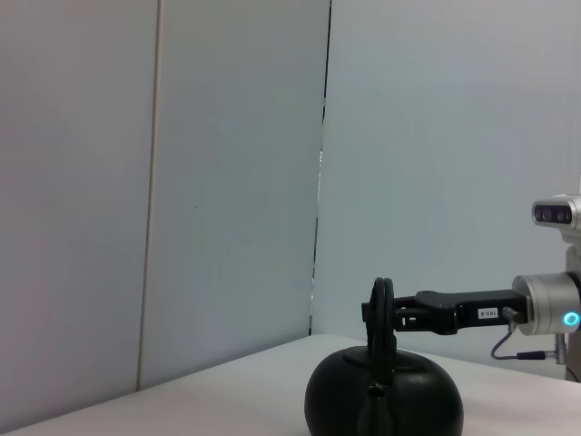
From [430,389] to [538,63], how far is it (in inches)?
22.95

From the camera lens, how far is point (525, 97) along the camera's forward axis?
0.818m

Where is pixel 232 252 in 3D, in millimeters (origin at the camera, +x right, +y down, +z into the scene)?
(-71, 46, 764)

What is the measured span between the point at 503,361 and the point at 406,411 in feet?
1.589

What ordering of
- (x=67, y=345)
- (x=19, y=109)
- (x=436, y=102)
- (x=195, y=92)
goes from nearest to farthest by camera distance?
(x=19, y=109)
(x=67, y=345)
(x=195, y=92)
(x=436, y=102)

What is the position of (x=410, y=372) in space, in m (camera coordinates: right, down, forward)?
(0.099, 0.119, 0.434)

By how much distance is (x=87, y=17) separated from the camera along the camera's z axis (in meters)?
0.540

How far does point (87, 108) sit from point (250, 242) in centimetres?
32.4

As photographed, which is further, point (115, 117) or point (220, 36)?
point (220, 36)

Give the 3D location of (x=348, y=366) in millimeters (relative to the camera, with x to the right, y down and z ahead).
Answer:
(52, 119, 452)

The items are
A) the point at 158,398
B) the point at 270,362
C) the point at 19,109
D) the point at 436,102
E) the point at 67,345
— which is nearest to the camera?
the point at 19,109

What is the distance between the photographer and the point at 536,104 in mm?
811

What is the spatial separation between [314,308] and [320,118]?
1.097 ft

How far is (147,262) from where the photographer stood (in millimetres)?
628

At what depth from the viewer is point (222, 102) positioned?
72.4 centimetres

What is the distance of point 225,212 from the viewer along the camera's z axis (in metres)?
0.744

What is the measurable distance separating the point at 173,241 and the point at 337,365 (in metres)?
0.284

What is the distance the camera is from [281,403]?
1.994 feet

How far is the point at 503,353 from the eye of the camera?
2.721 ft

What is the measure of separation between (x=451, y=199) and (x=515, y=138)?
0.126 meters

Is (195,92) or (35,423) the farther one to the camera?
(195,92)

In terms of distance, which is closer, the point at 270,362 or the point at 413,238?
the point at 270,362

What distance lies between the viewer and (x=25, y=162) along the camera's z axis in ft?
1.625
